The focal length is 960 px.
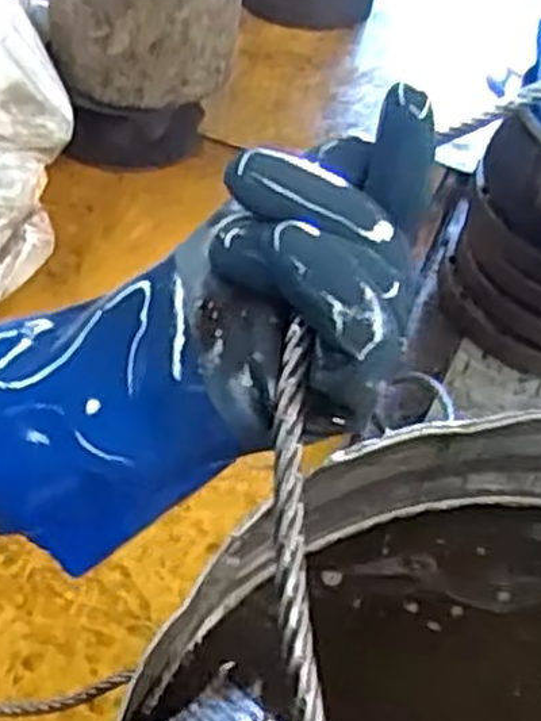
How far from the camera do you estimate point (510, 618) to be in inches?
24.72

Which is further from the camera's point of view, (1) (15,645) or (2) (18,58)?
(2) (18,58)

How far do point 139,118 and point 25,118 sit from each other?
233 millimetres

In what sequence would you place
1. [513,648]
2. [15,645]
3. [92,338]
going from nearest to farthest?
[92,338], [513,648], [15,645]

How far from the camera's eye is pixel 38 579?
37.19 inches

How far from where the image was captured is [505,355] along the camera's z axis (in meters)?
1.232

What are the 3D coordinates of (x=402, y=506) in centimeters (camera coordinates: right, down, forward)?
(8.9, 10.0, 66.7)

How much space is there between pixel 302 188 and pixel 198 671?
322 mm

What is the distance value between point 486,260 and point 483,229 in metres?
0.037

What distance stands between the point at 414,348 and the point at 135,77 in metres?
0.527

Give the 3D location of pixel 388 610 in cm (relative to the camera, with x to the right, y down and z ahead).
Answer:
(7.4, 15.9, 61.7)

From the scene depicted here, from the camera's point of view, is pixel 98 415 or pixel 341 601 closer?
pixel 98 415

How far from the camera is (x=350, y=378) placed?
1.069ft

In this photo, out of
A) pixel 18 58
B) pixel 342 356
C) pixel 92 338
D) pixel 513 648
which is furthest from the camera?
pixel 18 58

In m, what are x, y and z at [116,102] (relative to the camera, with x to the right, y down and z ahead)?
(-0.219, -0.364, 1.351)

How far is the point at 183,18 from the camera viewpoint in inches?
49.55

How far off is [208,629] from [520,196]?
68.2 cm

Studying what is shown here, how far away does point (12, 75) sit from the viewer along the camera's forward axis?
1.234m

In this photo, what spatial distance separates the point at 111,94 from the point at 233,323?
1.079m

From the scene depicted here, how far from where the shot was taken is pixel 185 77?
132.8 cm

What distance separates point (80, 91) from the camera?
134.8 centimetres

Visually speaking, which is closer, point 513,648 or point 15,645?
point 513,648

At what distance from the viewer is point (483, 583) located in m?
0.642
